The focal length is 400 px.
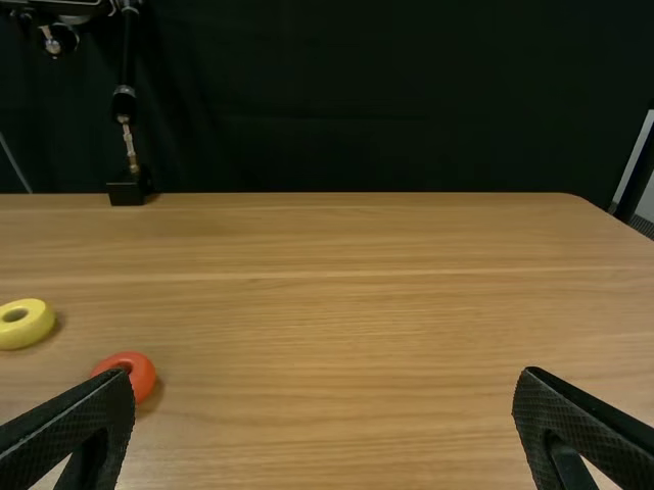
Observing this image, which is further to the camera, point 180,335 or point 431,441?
point 180,335

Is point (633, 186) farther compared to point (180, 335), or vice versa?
point (633, 186)

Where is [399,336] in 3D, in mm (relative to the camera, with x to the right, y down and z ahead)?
(68, 78, 344)

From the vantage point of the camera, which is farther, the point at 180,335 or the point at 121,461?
the point at 180,335

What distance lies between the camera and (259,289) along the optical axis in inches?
15.70

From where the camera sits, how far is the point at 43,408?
0.071 m

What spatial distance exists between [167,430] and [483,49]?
0.683 m

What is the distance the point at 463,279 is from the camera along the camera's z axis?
16.65 inches

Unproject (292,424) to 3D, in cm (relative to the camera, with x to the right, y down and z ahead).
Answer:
(-1.9, 12.0, 26.6)

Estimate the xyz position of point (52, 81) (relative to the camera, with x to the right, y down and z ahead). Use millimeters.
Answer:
(-424, -263, 620)

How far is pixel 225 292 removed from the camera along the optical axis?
1.287ft

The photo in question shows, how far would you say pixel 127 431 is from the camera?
0.093 metres

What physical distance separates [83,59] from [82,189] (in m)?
0.222

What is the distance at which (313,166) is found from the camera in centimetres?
71.9

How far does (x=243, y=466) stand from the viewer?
0.786 ft

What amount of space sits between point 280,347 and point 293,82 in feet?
1.562

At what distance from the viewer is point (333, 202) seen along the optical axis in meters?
0.592

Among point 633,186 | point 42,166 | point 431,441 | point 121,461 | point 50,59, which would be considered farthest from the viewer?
point 633,186

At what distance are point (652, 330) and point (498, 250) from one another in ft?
0.544

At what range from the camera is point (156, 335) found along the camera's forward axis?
0.337m

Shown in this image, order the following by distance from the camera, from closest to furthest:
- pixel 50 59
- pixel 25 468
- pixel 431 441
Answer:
1. pixel 25 468
2. pixel 431 441
3. pixel 50 59

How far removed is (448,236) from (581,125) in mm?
413
